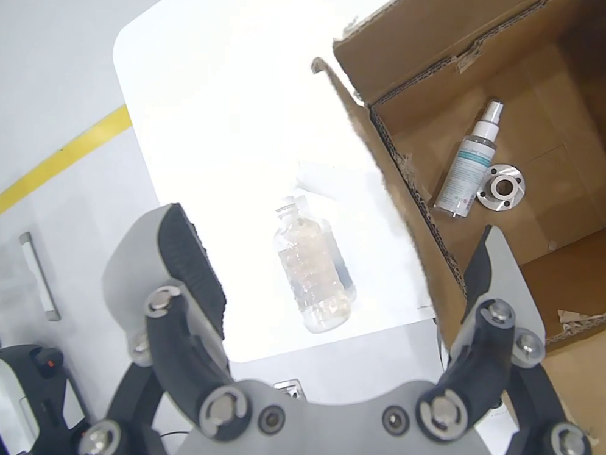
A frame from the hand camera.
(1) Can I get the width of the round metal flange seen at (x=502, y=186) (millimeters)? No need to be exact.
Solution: Roughly 47 mm.
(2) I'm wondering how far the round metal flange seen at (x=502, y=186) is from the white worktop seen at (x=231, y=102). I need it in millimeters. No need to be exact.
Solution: Roughly 374 mm.
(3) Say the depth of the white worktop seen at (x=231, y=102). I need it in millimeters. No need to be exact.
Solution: Roughly 407 mm.
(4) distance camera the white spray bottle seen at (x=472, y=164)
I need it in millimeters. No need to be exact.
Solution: Roughly 333 mm.
